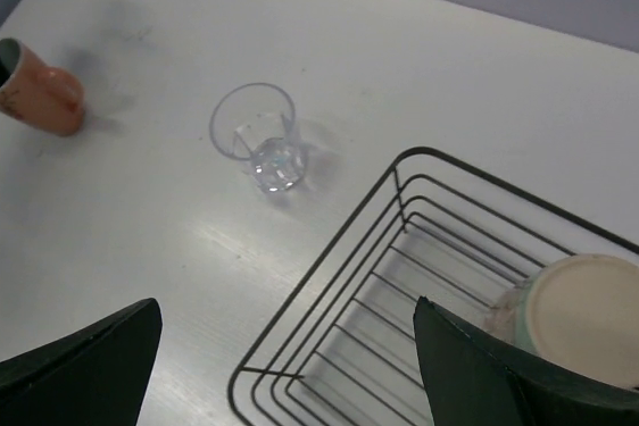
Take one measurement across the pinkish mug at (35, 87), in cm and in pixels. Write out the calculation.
Physical size ≈ 7.3 cm
Opposite edges: (18, 120), (47, 66)
Size in pixels = √((47 - 18)² + (120 - 66)²) = 61 px
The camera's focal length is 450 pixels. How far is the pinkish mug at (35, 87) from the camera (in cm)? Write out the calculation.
Depth = focal length × physical size / size in pixels = 450 × 7.3 / 61 = 53.9 cm
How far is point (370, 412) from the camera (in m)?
0.40
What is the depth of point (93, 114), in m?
0.58
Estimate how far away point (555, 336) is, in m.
0.24
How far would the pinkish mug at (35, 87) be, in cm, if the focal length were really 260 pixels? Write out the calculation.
Depth = focal length × physical size / size in pixels = 260 × 7.3 / 61 = 31.1 cm
